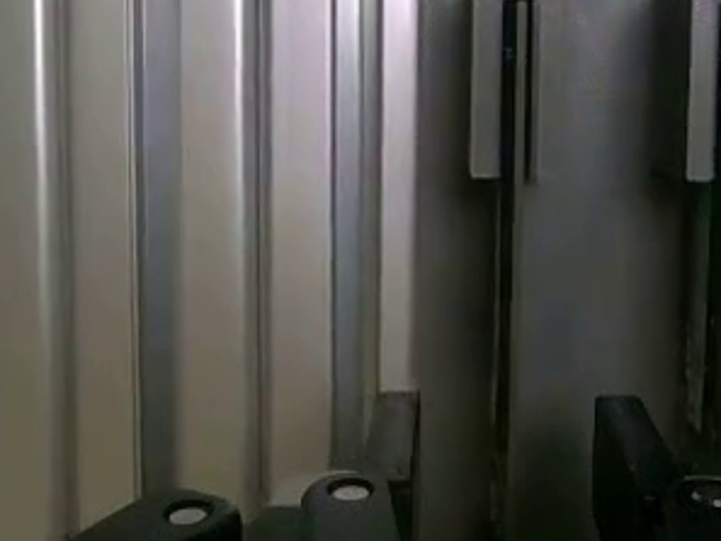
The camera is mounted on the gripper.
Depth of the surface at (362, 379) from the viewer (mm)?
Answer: 197 millimeters.
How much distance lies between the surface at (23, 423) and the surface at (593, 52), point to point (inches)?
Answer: 5 inches.
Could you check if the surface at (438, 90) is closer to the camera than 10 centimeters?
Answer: No.
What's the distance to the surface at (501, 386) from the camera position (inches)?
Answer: 7 inches.
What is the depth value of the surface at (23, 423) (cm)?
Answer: 20 centimeters.
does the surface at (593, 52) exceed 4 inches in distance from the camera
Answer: Yes.
